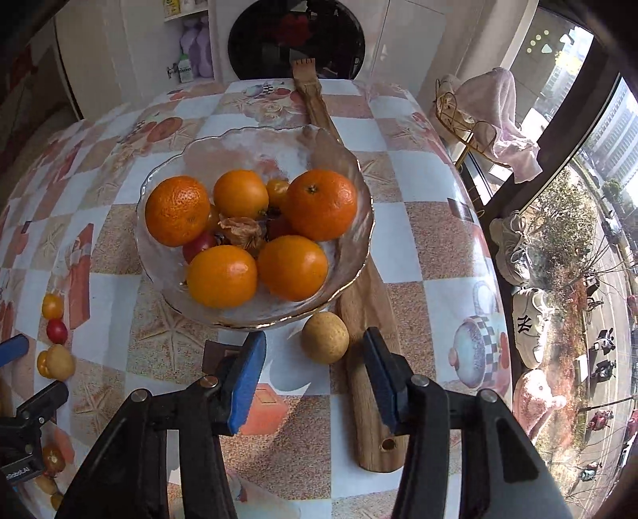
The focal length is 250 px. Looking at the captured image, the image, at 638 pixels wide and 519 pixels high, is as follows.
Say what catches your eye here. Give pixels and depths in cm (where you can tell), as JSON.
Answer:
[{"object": "long wooden board", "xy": [369, 399]}, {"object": "glass bowl", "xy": [339, 148]}, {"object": "brown round fruit", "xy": [325, 336], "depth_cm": 11.4}]

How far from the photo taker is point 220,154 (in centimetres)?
13.7

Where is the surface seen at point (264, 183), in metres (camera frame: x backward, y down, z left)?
(-0.150, -0.058, 0.031)

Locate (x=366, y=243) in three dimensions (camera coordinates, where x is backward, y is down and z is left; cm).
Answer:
(-10.8, -1.3, -2.4)

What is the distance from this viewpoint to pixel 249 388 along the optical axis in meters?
0.084

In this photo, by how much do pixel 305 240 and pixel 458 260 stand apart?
4.45 inches

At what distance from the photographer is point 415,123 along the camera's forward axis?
22.7 cm

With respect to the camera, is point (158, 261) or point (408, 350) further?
point (408, 350)

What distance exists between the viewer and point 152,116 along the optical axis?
0.223 meters

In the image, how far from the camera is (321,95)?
248 millimetres

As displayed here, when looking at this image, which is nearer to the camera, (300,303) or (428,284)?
(300,303)

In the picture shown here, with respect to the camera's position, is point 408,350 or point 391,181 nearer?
point 408,350

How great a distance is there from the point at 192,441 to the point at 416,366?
122mm

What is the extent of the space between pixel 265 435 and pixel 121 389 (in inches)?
3.77

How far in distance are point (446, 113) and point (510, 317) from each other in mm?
627

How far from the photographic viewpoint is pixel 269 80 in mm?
273

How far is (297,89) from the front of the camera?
0.258m

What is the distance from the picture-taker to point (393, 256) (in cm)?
15.6
